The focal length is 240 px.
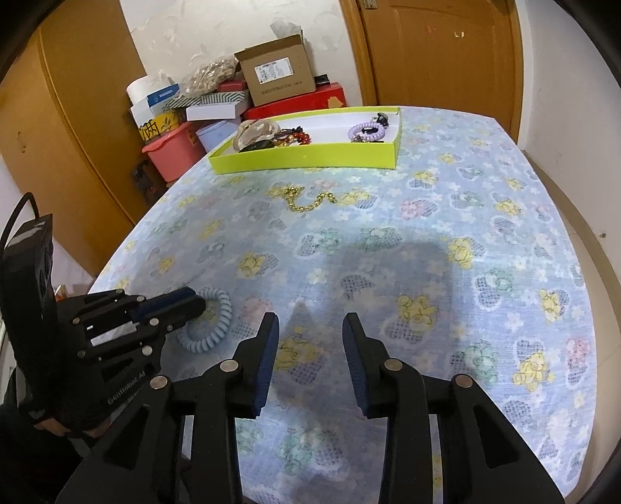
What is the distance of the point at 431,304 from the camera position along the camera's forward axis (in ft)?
0.461

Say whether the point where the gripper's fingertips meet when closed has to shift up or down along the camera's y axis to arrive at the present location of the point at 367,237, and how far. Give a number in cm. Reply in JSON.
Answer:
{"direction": "up", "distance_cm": 5.5}

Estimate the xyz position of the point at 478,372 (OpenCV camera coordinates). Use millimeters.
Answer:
(100, 66, 103)

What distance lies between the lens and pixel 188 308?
0.541ft

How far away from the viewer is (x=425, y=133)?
0.295 m

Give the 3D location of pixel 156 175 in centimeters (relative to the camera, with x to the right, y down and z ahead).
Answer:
(-66.7, -36.9, 83.7)

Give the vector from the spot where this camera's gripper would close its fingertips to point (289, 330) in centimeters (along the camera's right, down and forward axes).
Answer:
(-1.4, 1.1, 2.6)

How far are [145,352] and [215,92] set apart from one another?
36.47 inches

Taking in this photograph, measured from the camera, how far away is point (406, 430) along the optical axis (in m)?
0.048

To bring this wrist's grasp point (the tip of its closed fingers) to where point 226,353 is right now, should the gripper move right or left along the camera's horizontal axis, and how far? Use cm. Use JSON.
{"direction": "left", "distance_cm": 6.0}

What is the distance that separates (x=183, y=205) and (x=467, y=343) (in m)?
0.373

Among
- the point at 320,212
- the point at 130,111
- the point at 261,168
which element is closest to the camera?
the point at 320,212

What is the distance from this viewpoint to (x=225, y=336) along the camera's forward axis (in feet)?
0.531

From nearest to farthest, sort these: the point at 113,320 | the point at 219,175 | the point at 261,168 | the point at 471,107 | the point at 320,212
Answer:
the point at 113,320 → the point at 320,212 → the point at 261,168 → the point at 219,175 → the point at 471,107

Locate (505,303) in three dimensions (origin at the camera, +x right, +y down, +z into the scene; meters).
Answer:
(0.135, 0.030, 0.122)

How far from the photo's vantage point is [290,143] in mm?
351

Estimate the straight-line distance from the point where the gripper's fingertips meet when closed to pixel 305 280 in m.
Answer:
0.054

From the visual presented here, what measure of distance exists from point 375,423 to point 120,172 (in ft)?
3.444

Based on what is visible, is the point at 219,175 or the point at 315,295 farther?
the point at 219,175

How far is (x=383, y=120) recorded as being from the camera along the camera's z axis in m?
0.309

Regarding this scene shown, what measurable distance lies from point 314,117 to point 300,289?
335mm

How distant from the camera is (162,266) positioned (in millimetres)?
235

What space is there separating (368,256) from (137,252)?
30.1cm

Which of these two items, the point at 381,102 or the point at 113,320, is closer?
the point at 113,320

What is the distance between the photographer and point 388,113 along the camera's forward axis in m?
0.313

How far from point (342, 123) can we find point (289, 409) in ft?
1.326

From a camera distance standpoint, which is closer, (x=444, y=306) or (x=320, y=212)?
(x=444, y=306)
